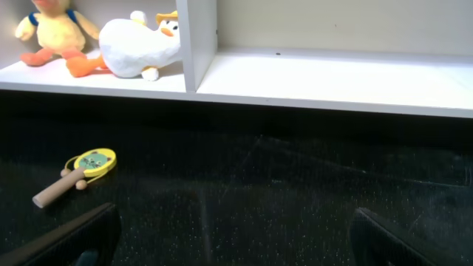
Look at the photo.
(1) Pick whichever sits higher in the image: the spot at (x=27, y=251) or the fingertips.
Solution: The fingertips
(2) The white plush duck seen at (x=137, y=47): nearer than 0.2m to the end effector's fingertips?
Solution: No
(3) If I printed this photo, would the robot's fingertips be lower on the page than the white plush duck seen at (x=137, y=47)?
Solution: Yes
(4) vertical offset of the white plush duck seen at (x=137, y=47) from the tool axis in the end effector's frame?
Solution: Up 0.027m
